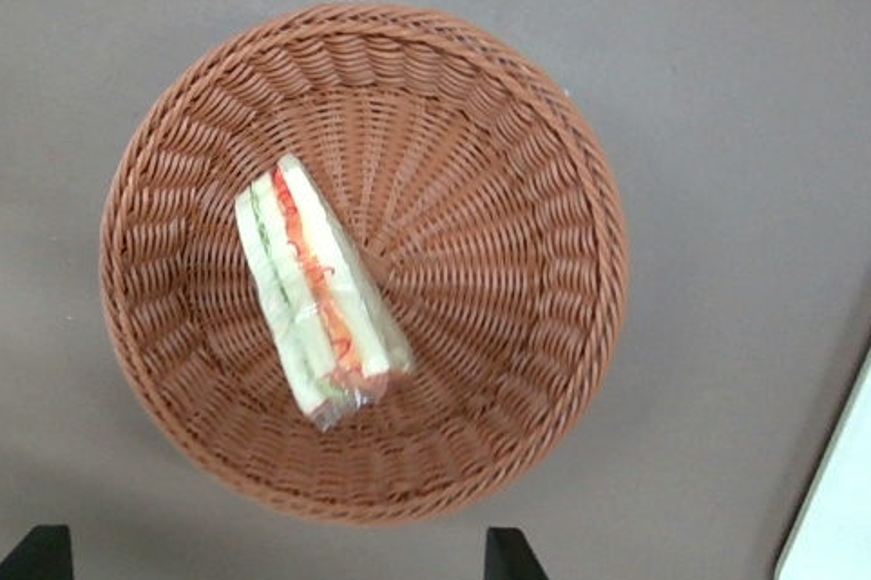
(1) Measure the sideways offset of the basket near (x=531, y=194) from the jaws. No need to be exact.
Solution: Right 5 inches
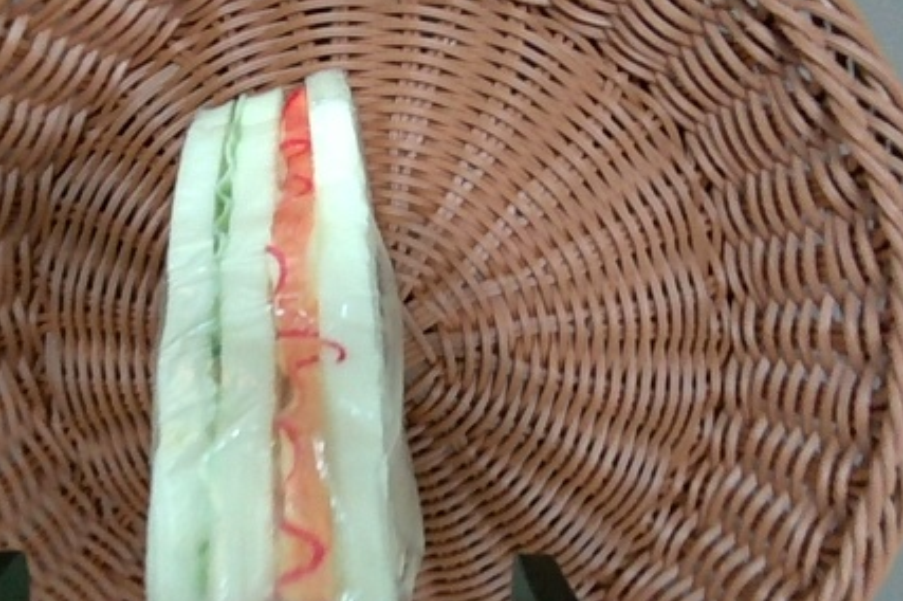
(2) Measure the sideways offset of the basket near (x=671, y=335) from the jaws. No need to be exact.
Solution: Right 4 inches
